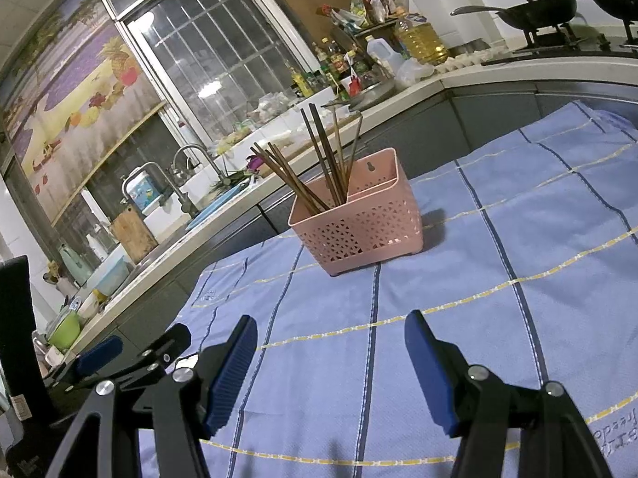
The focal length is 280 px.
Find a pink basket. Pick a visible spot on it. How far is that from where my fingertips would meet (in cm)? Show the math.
Where the fingertips would meet: pixel (333, 326), depth ≈ 12.9 cm
Pink basket: pixel (377, 225), depth ≈ 35.2 cm
Ahead = object depth − fingertip depth = 35.2 − 12.9 = 22.3 cm
Right of the fingertips ≈ 5.7 cm
Down from the fingertips ≈ -6.5 cm
Straight-line distance = √(ahead² + right² + down²) = √(22.3² + 5.7² + (-6.5)²) = 23.9 cm
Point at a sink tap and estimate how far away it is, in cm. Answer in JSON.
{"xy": [188, 207], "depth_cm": 109.3}
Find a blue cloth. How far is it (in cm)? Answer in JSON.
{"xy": [543, 269], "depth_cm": 23.1}
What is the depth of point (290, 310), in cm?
41.2
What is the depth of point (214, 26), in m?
1.13
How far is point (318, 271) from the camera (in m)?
0.46
